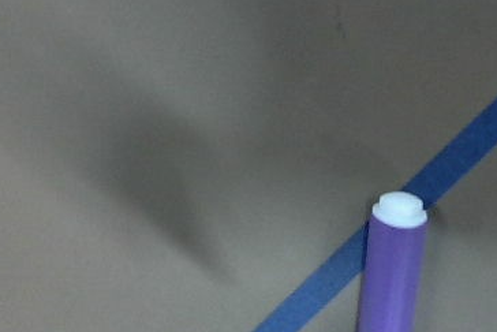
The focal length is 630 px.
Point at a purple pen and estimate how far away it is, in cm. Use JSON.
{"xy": [399, 220], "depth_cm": 17.3}
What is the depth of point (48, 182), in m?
0.18
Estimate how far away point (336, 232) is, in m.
0.18
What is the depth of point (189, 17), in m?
0.17
